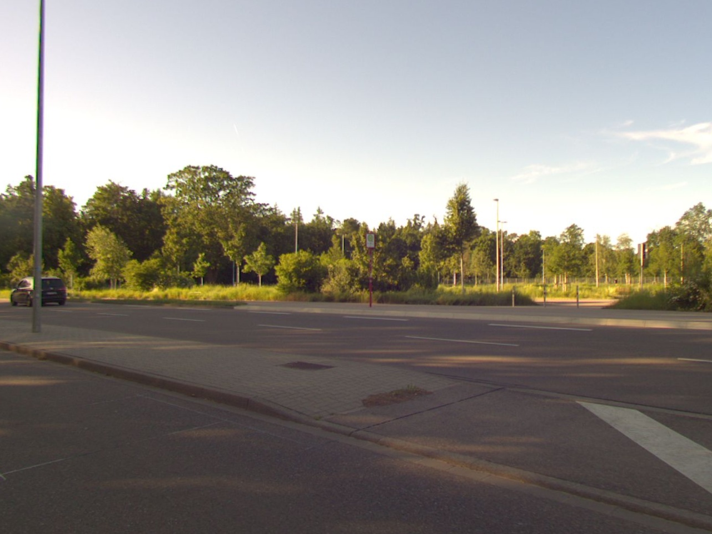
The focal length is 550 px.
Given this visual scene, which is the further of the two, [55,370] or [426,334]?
[426,334]

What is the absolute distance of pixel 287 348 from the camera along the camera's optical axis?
38.4 feet

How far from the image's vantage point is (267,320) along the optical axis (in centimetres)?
1995

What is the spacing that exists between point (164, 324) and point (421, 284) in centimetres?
1577

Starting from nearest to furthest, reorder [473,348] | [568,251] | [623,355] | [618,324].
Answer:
[623,355] → [473,348] → [618,324] → [568,251]

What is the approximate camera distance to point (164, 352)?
1059cm

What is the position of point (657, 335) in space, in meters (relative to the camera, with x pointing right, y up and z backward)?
(6.89, -1.53, -12.17)

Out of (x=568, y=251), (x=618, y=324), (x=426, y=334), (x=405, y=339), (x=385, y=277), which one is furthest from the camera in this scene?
(x=568, y=251)

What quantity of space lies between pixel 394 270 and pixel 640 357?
23355 millimetres

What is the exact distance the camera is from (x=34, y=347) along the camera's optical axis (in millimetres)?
12242

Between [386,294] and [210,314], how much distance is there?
12010mm

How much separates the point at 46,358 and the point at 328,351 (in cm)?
529

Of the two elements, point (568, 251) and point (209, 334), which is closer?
point (209, 334)

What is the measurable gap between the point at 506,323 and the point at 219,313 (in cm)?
1358

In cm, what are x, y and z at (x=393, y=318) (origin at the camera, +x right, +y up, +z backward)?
(136, -176, -1962)

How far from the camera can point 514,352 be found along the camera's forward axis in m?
10.1

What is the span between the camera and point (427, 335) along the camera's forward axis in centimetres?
1337

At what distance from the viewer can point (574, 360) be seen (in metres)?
8.93

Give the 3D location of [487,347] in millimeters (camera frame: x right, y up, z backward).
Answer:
(2617, -1556, -10817)

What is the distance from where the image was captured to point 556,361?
899 centimetres

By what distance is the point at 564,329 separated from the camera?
14.0m

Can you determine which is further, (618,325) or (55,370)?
(618,325)

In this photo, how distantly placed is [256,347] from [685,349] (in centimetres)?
862
